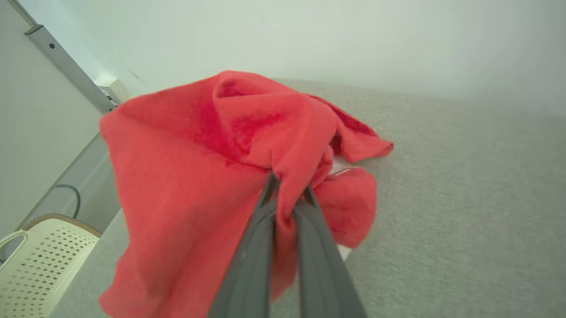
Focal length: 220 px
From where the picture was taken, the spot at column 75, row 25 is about 51.0 cm away.
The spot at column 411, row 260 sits 15.5 cm from the camera.
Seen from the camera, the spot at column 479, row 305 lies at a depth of 13.5 cm.
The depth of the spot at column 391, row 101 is 27.6 cm.
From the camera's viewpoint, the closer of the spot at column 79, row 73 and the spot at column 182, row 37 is the spot at column 182, row 37.
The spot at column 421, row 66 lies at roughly 37.2 cm from the camera.
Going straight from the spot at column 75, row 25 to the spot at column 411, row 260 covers 84.1 cm.
